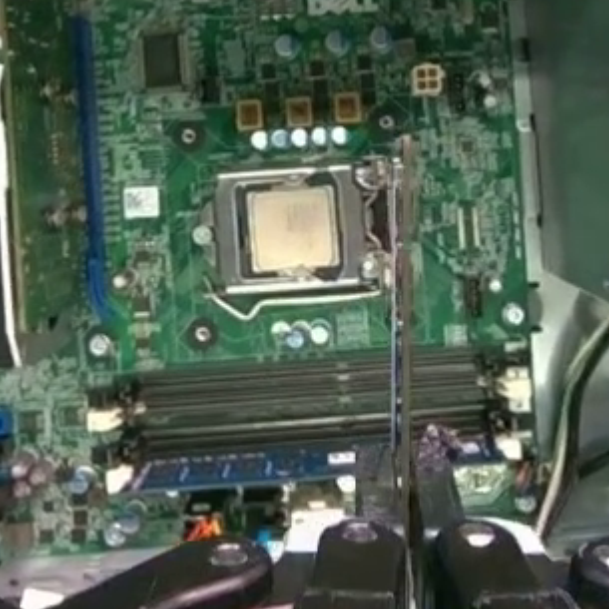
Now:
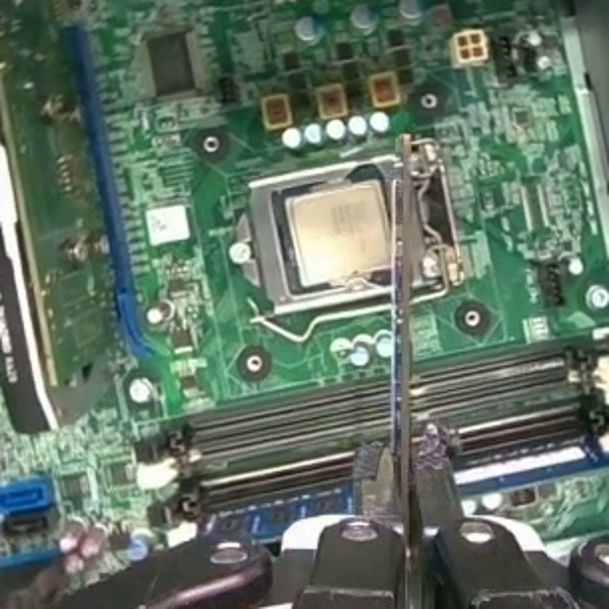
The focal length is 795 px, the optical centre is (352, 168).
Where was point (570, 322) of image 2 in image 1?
[486, 333]
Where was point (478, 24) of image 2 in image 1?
[437, 60]
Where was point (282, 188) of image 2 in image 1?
[246, 183]
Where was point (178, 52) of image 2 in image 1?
[170, 50]
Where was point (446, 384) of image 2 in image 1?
[369, 373]
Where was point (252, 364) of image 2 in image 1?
[200, 334]
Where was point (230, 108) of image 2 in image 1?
[209, 106]
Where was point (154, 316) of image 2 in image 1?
[119, 281]
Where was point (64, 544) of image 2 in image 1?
[16, 470]
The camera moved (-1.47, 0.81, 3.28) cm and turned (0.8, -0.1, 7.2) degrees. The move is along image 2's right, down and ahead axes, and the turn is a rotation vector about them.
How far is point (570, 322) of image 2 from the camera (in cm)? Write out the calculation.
Match in image 1: (486, 333)
Lens distortion: small
Without the rotation = (486, 333) rotated by (-0.8, 0.1, -7.2) degrees = (508, 326)
Shift in x = 508 - 570 = -62 px
Pixels from centre = 508 - 352 = 156 px
Depth = (focal length * move right - pixels from centre * move ahead) / shift = (795 * (-1.47) - 156 * 3.28) / (-62) = (-1168.65 - 511.68) / (-62) = -1680.33 / (-62) = 27.1 cm
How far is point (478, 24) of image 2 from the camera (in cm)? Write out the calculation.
Match in image 1: (437, 60)
Lens distortion: small
Without the rotation = (437, 60) rotated by (-0.8, 0.1, -7.2) degrees = (425, 61)
Shift in x = 425 - 478 = -53 px
Pixels from centre = 425 - 352 = 73 px
Depth = (focal length * move right - pixels from centre * move ahead) / shift = (795 * (-1.47) - 73 * 3.28) / (-53) = (-1168.65 - 239.44) / (-53) = -1408.09 / (-53) = 26.6 cm
